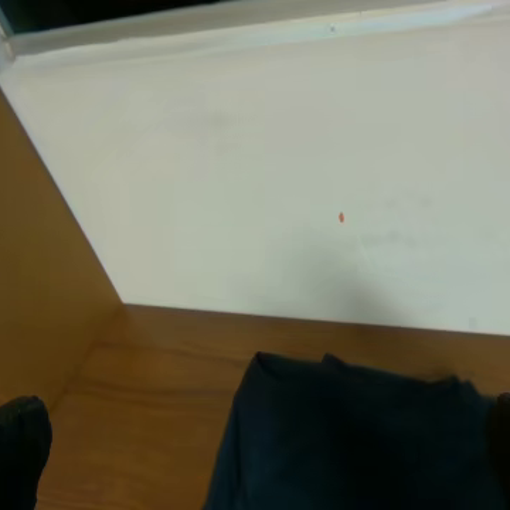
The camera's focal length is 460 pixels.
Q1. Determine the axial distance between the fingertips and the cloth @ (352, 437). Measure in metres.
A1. 0.240 m.

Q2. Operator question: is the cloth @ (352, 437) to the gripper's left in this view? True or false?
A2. False.

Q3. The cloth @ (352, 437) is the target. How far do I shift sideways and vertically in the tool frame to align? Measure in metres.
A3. Right: 0.078 m, down: 0.268 m.

